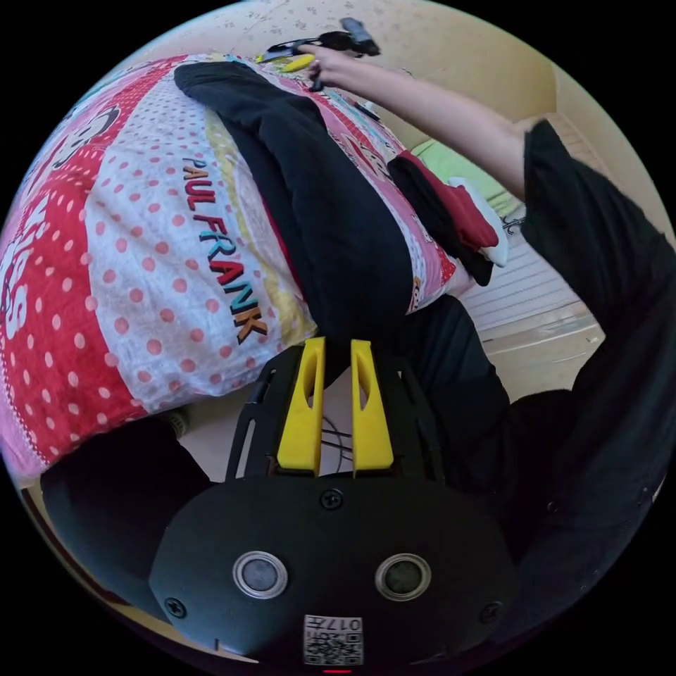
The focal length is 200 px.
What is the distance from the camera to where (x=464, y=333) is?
0.423 m

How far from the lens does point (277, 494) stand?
0.046m

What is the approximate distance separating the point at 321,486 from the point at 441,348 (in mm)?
440

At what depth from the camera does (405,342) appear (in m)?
0.449

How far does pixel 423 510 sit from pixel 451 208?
630mm

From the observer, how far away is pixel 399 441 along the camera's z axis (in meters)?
0.067

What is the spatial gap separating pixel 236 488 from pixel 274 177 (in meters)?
0.214

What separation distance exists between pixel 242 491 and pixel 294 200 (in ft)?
0.608

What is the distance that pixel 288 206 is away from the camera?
14.2 cm

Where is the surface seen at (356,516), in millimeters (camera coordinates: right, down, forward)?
(4, 45, 41)

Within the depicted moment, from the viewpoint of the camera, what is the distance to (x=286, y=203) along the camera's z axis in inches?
5.53

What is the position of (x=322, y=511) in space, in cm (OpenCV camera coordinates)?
(-0.5, 4.5, 4.2)

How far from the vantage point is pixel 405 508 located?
0.042 metres

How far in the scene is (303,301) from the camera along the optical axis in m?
0.163

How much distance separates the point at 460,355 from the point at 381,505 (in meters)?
0.449

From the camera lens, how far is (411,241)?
0.325 meters

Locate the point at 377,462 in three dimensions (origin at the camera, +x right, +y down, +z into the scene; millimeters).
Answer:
(12, 40, 61)
